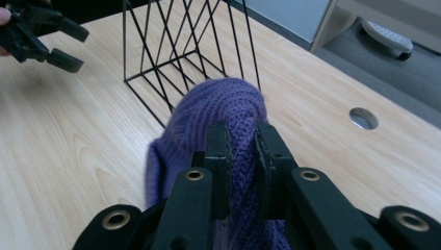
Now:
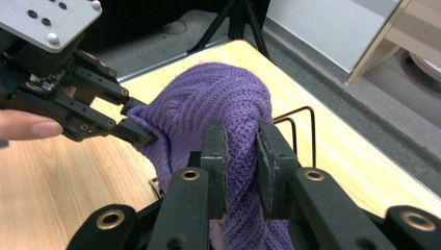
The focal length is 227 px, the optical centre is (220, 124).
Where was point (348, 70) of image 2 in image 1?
[310, 40]
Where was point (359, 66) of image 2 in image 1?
[318, 36]
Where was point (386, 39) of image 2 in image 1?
[337, 6]
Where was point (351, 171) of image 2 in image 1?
[293, 69]
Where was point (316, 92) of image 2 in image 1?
hidden
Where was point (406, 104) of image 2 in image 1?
[362, 67]
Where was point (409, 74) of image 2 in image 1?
[363, 43]
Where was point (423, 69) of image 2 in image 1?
[374, 37]
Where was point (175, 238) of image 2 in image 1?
on the gripper
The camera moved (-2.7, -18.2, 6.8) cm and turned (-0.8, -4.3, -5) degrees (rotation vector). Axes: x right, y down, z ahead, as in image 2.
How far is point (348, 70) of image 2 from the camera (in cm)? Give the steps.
Match in image 1: (310, 40)
Lens distortion: small
With the camera's turn undone = (310, 40) rotated by (0.8, 4.3, 5) degrees = (338, 43)
Disparity in y = 43 - 70 = -27 px
Pixels from centre = 43 - 124 = -81 px
Depth = (focal length × move down - pixels from centre × move ahead) / disparity = (227 × (-18.2) - (-81) × 6.8) / (-27) = (-4131.4 - (-550.8)) / (-27) = -3580.6 / (-27) = 132.6 cm
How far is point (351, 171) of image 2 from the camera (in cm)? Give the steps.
Match in image 1: (293, 69)
Lens distortion: small
With the camera's turn undone = (293, 69) rotated by (0.8, 4.3, 5) degrees = (317, 72)
Disparity in y = 72 - 171 = -99 px
Pixels from centre = 72 - 124 = -52 px
Depth = (focal length × move down - pixels from centre × move ahead) / disparity = (227 × (-18.2) - (-52) × 6.8) / (-99) = (-4131.4 - (-353.6)) / (-99) = -3777.8 / (-99) = 38.2 cm
